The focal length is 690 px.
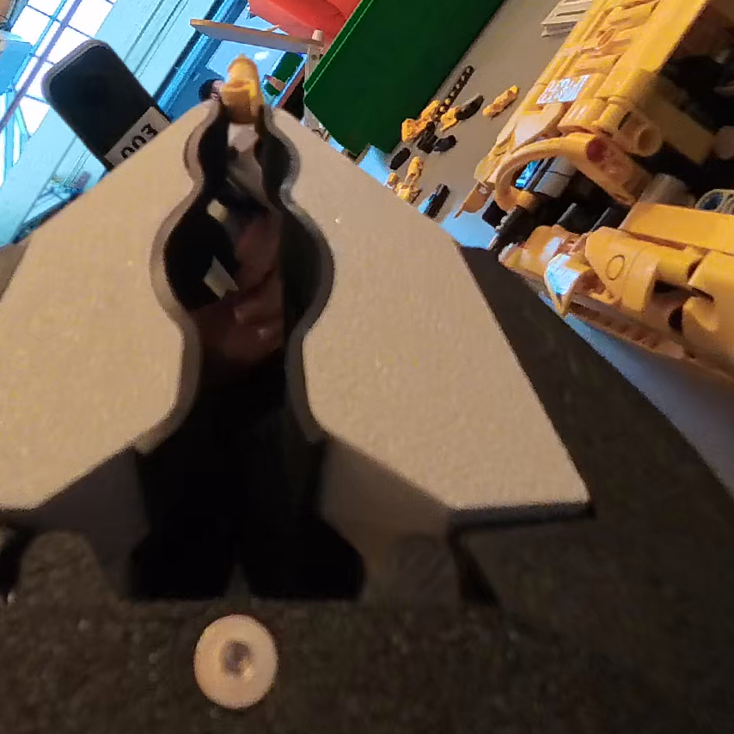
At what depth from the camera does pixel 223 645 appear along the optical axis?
5.8cm

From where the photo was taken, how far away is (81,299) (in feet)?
0.271

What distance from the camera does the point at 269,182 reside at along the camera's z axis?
0.118m

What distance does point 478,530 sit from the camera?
0.232 feet

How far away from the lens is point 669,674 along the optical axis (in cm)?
6.5

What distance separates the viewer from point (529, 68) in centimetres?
44.8

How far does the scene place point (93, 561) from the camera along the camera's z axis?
0.204 ft

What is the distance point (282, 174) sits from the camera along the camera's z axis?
0.387ft
